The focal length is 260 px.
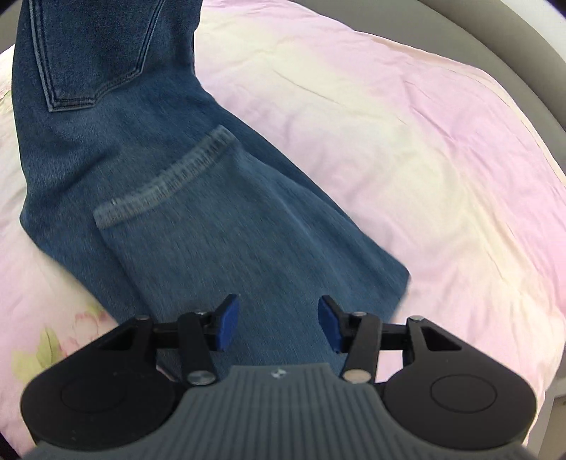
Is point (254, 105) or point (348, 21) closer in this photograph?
point (254, 105)

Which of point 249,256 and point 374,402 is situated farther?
point 249,256

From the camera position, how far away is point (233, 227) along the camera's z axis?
0.672 feet

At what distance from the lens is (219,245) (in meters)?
0.196

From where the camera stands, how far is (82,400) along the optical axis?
0.039m

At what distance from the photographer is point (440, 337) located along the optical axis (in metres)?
0.073

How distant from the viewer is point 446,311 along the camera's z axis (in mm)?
229

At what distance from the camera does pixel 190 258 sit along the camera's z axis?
0.187 m

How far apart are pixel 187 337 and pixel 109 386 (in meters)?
0.032

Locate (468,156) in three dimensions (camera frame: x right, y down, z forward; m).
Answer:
(0.307, -0.135, 0.344)

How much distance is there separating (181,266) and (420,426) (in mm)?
178

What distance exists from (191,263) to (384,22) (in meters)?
0.926

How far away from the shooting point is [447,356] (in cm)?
5.8

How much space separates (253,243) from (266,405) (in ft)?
0.521

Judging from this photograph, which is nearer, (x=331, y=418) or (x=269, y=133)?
(x=331, y=418)

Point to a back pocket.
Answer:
[85, 52]

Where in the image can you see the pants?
[159, 170]

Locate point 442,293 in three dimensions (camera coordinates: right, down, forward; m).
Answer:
(0.167, 0.058, 0.237)

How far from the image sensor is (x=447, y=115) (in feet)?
1.248
